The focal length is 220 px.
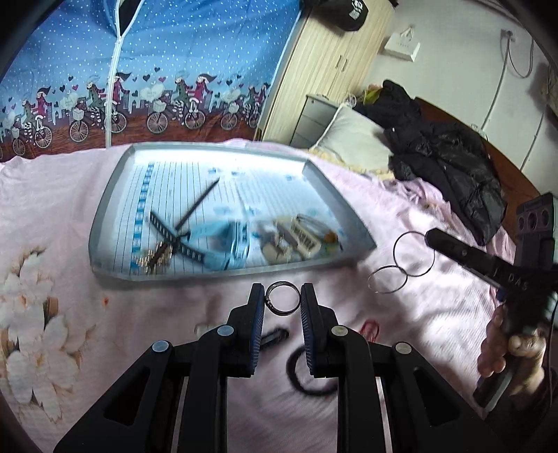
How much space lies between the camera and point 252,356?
2.71 inches

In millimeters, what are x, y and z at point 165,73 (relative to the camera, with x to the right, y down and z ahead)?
(-442, -624, 559)

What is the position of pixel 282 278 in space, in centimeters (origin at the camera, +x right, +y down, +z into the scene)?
(0.2, 4.7, 23.0)

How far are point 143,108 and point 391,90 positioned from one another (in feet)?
3.982

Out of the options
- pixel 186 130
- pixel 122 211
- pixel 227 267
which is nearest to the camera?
pixel 227 267

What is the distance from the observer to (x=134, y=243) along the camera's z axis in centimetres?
19.4

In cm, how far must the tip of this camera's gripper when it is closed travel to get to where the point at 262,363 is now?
7.9

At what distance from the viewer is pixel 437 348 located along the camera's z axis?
0.202 m

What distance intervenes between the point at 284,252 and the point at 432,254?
0.339 metres

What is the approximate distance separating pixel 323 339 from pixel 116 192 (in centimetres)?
28.5

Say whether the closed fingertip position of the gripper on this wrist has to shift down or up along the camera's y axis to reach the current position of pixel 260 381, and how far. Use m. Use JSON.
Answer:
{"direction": "down", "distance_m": 0.084}

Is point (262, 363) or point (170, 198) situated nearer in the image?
point (262, 363)

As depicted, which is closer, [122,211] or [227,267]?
[227,267]

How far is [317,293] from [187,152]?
304 mm

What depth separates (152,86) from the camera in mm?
568

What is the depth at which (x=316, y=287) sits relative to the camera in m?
0.237

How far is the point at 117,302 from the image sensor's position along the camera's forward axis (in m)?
0.145

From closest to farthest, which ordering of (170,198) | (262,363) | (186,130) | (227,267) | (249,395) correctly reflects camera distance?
(249,395)
(262,363)
(227,267)
(170,198)
(186,130)

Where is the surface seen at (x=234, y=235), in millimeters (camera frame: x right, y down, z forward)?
(-43, 1, 201)

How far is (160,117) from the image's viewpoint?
69.2 centimetres

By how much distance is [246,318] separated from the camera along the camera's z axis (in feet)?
0.286

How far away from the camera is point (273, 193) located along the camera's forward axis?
34.2 cm

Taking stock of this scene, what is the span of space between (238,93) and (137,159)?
0.758 m

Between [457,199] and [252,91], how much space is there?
100.3cm

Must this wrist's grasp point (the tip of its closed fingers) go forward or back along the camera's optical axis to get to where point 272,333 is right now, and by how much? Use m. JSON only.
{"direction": "forward", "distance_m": 0.049}

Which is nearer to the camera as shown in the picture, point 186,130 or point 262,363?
point 262,363

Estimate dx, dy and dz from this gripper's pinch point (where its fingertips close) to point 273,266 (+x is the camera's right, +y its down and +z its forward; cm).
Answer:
(-0.6, -0.4, 7.6)
